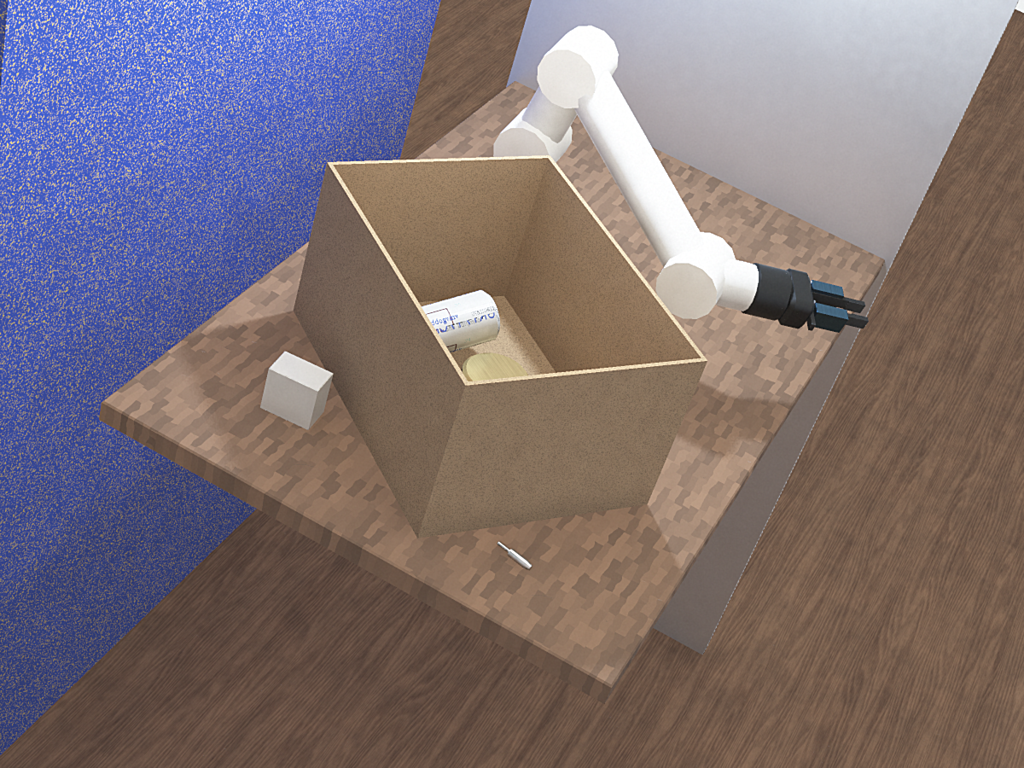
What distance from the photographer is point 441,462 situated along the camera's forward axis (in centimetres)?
182.8

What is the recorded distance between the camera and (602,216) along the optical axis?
251.0 centimetres

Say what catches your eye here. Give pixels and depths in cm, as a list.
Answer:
- plug [516,557]: 190.1 cm

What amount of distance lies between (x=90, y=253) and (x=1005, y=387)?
2621 mm

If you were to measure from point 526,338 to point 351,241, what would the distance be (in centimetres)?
33.6

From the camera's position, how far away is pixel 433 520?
188.7 cm

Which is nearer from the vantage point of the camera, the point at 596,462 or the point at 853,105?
the point at 596,462

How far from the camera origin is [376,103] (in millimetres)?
2732

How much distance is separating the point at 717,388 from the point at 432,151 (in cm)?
58.1

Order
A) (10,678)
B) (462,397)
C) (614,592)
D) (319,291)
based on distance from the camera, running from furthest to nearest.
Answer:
(10,678)
(319,291)
(614,592)
(462,397)

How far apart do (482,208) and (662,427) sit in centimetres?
39.9

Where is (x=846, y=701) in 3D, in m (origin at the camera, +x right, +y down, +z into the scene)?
(0.608, 0.577, 3.161)

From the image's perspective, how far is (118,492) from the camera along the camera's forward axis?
2536 mm

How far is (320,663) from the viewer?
290.7cm

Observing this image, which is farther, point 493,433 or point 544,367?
point 544,367

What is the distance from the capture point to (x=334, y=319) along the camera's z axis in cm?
204.0

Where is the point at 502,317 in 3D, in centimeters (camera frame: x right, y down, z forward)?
(-1.3, -8.5, 224.8)

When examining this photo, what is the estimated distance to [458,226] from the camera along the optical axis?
7.116ft
